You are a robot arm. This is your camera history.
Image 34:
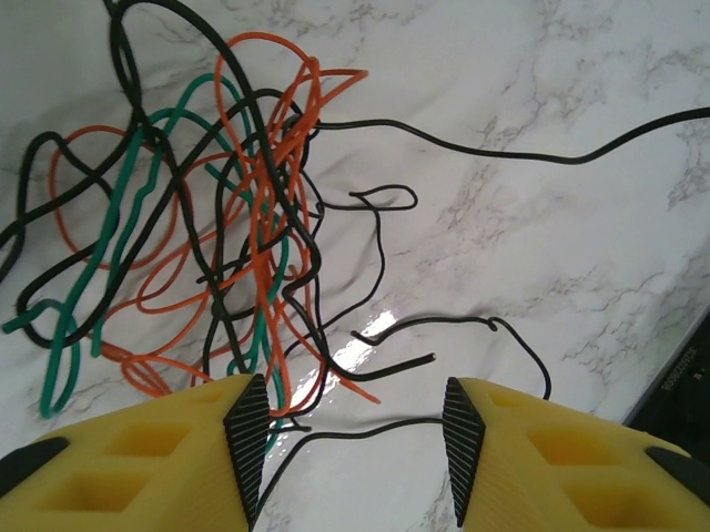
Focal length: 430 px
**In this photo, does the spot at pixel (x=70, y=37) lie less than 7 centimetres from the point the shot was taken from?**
no

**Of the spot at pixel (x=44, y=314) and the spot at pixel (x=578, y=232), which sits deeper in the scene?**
the spot at pixel (x=578, y=232)

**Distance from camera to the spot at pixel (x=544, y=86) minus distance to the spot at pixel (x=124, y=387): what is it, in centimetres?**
9.2 centimetres

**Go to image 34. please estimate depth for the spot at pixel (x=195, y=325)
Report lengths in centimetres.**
18.0 centimetres

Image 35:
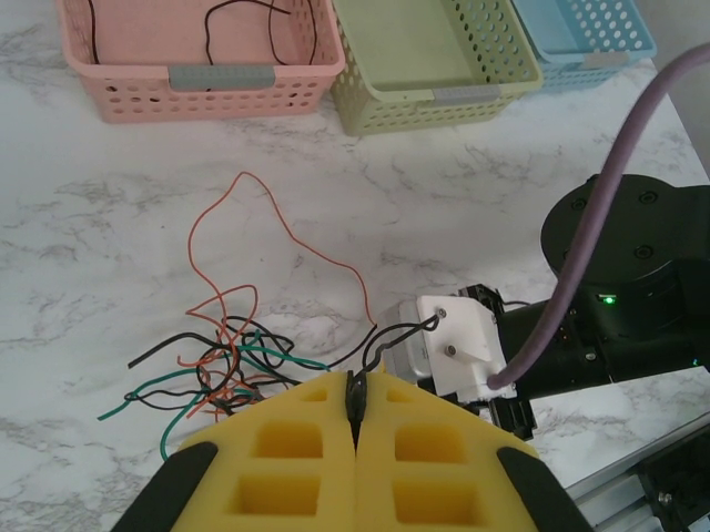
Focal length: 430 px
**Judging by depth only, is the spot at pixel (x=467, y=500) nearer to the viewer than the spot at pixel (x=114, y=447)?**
yes

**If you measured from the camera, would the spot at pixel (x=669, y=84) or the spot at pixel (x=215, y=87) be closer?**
the spot at pixel (x=669, y=84)

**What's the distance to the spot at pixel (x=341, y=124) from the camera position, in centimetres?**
45.0 centimetres

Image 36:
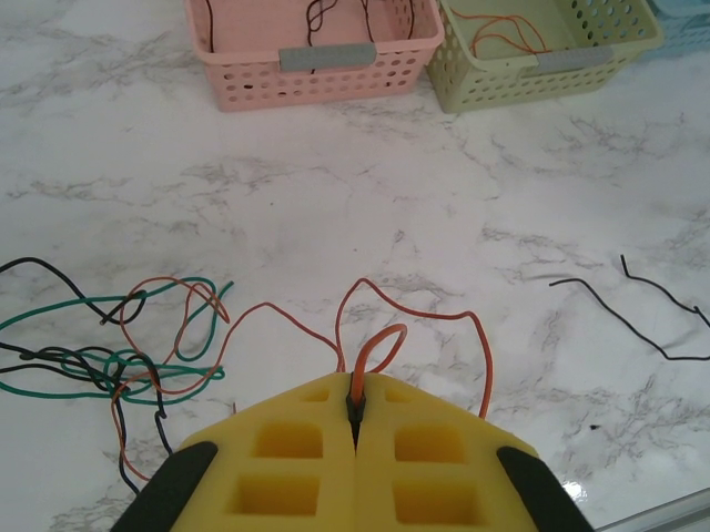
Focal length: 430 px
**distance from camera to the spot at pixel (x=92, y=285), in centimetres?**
34.6 centimetres

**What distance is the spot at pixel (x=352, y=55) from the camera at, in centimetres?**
35.0 centimetres

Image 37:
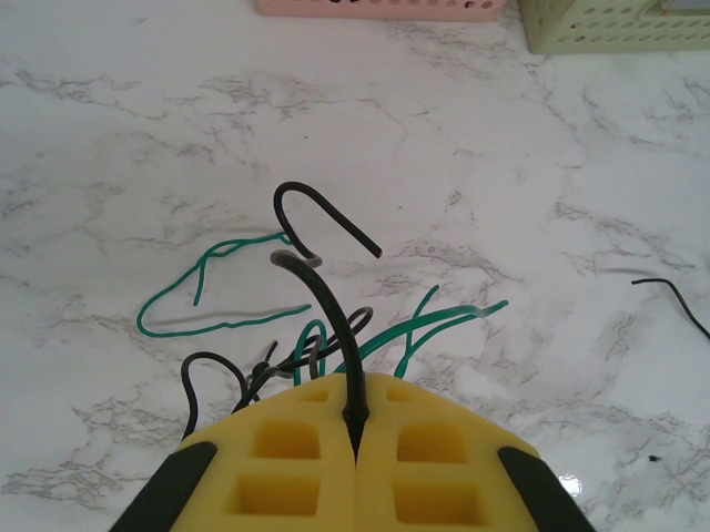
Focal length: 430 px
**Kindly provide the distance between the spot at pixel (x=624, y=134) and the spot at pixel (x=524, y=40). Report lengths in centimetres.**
11.5 centimetres

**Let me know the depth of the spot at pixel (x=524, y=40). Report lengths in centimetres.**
35.8 centimetres

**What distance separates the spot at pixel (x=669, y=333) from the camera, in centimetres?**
32.7 centimetres

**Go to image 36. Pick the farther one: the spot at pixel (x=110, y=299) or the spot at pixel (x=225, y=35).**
the spot at pixel (x=225, y=35)

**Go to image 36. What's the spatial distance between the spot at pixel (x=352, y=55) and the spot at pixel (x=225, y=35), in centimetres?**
16.2 centimetres

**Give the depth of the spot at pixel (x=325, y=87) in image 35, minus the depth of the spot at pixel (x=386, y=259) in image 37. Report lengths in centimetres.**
8.7 centimetres

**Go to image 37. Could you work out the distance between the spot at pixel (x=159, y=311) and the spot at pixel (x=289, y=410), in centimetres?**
23.5 centimetres

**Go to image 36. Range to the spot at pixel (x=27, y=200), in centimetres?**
35.9 centimetres

